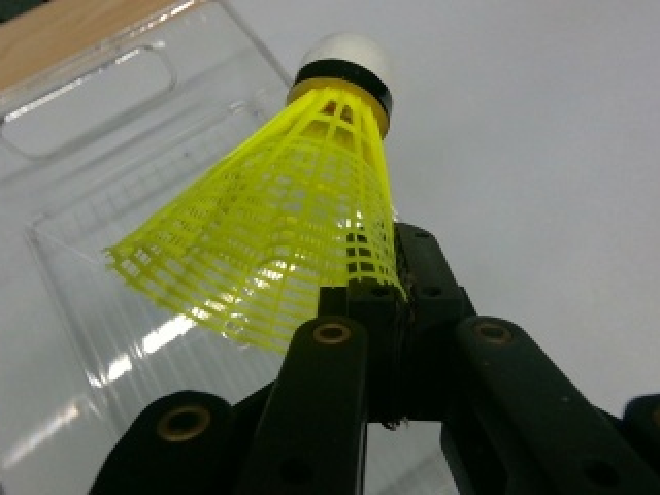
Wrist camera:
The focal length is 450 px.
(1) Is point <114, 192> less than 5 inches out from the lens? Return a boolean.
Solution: false
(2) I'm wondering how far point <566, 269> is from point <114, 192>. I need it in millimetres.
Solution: 254 millimetres
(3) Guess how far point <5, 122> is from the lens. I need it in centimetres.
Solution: 28.8 centimetres
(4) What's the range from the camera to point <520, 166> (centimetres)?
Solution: 24.8 centimetres
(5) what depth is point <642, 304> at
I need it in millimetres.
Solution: 218 millimetres
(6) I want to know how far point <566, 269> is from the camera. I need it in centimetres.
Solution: 22.7 centimetres
